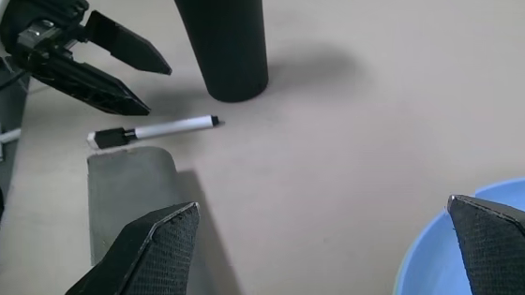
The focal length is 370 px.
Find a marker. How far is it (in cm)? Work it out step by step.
Location: (119, 137)
Opposite edges: (87, 142), (219, 120)
Apparent size = sqrt((219 - 87)**2 + (142 - 120)**2) = 134 px
True size ~ 10.9 cm
Depth = focal length * true size / apparent size = 370 * 10.9 / 134 = 30.1 cm
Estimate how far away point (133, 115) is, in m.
0.31
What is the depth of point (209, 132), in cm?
30.8
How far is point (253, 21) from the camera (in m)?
0.29
